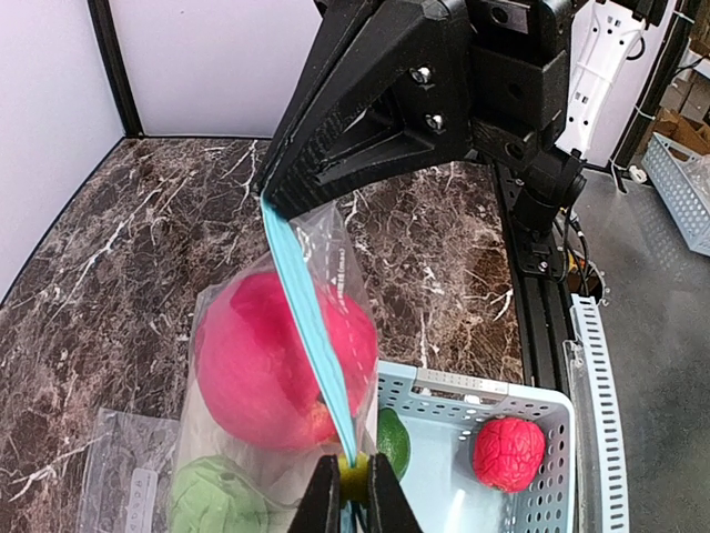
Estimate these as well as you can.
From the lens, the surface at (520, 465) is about 26 cm away.
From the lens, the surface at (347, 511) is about 8 cm away.
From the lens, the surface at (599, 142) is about 60 cm away.
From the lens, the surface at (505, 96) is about 11 cm away.
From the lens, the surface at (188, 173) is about 58 cm away.
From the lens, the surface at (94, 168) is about 62 cm away.
